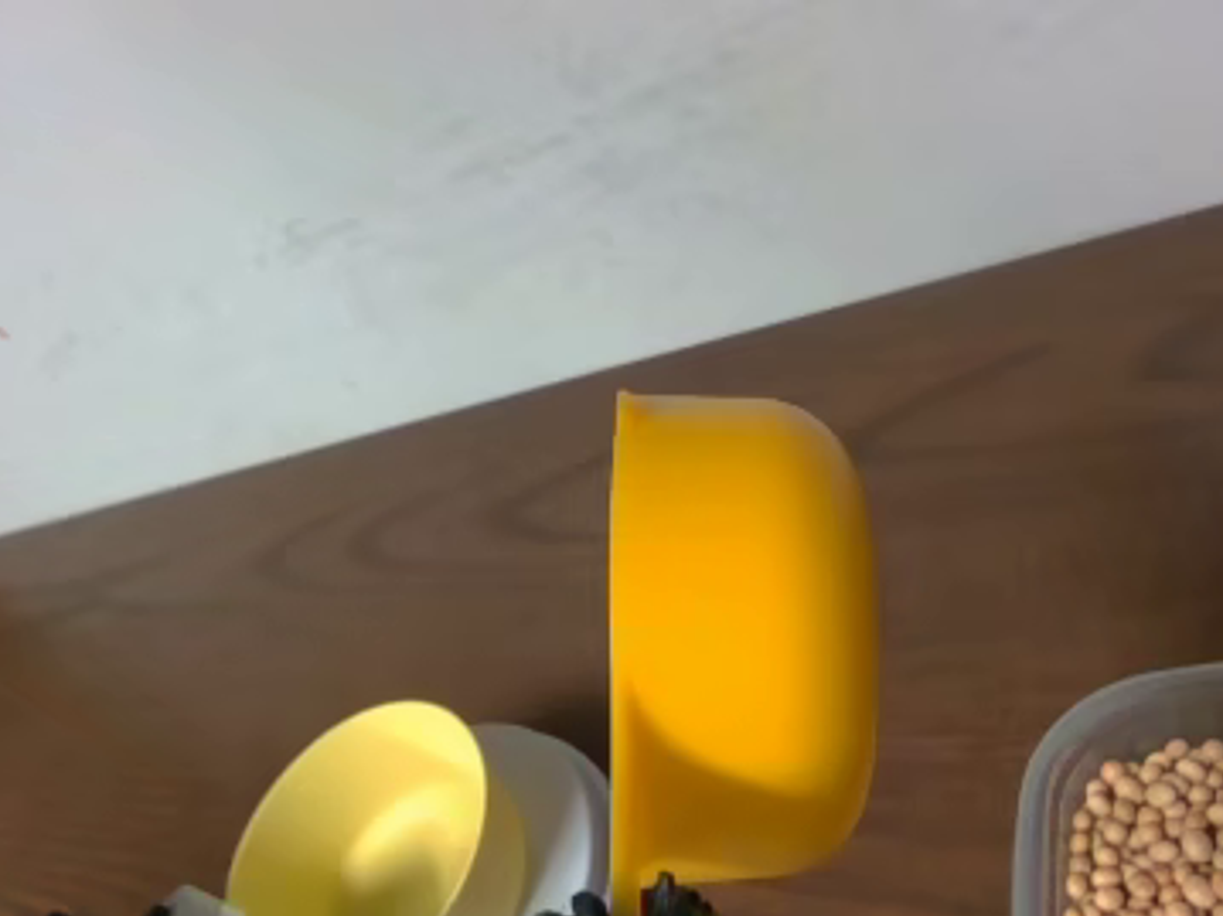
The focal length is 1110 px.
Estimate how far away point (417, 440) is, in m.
0.719
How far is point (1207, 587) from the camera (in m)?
0.384
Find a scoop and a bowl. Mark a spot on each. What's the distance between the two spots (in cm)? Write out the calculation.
Scoop: pixel (737, 566), depth: about 10.2 cm
Bowl: pixel (376, 880), depth: about 43.9 cm
Difference in the image plane: about 15.2 cm
Depth difference = 43.9 - 10.2 = 33.7 cm
Straight-line distance = sqrt(difference in the image plane^2 + depth difference^2) = sqrt(15.2^2 + 33.7^2) = 37.0 cm
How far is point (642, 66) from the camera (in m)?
0.497
